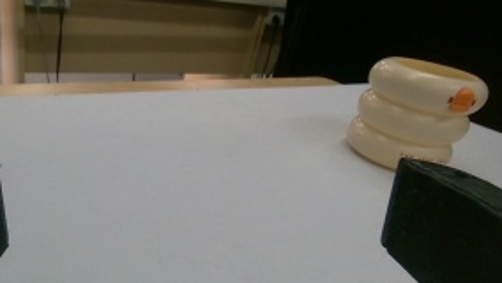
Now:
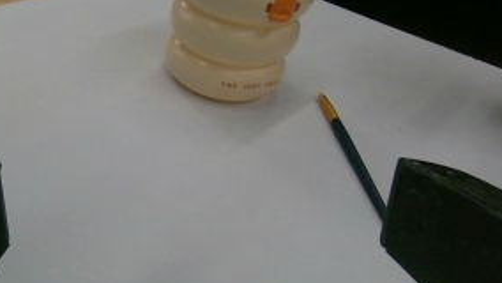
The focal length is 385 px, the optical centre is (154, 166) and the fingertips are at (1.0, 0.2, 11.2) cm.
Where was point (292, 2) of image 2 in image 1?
[470, 99]
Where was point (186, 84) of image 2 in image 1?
[364, 153]
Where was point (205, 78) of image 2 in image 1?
[383, 149]
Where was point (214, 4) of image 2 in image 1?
[401, 94]
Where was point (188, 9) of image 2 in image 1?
[374, 99]
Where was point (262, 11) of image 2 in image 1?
[444, 102]
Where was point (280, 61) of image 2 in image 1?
[449, 146]
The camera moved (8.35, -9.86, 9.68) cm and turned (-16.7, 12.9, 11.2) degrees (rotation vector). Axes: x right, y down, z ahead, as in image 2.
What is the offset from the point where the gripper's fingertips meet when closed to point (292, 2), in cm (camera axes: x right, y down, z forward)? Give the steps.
In image 1: (470, 99)
Lens distortion: small
With the camera's turn undone = (470, 99) rotated by (16.7, -12.9, -11.2) degrees = (344, -60)
Shift in y = -60 - 2 = -62 px
Pixels from centre = -60 - 166 = -226 px
Depth = (focal length · move down - pixels from centre · move ahead) / shift = (385 · (-9.86) - (-226) · 9.68) / (-62) = (-3796.1 - (-2187.68)) / (-62) = -1608.42 / (-62) = 25.9 cm
Right of the camera = (x - centre x) · depth / focal length = (292 - 154) · 25.9 / 385 = 9.3 cm
Down from the camera = (y - centre y) · depth / focal length = (2 - 166) · 25.9 / 385 = -11.0 cm
From the fingertips = (right, down, depth) - fingertips = (9.3, -11.0, 25.9) - (1.0, 0.2, 11.2) = (8.3, -11.2, 14.7) cm
If I closed now, would that point be between the fingertips? no
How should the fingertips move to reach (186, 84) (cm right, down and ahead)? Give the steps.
In image 1: (364, 153)
Lens distortion: small
With the camera's turn undone = (364, 153) rotated by (16.7, -12.9, -11.2) degrees = (255, 11)
Shift in y = 11 - 84 = -73 px
Pixels from centre = 11 - 166 = -155 px
Depth = (focal length · move down - pixels from centre · move ahead) / shift = (385 · (-9.86) - (-155) · 9.68) / (-73) = (-3796.1 - (-1500.4)) / (-73) = -2295.7 / (-73) = 31.4 cm
Right of the camera = (x - centre x) · depth / focal length = (186 - 154) · 31.4 / 385 = 2.6 cm
Down from the camera = (y - centre y) · depth / focal length = (84 - 166) · 31.4 / 385 = -6.7 cm
From the fingertips = (right, down, depth) - fingertips = (2.6, -6.7, 31.4) - (1.0, 0.2, 11.2) = (1.6, -6.9, 20.2) cm
If I closed now, would that point be between the fingertips? no
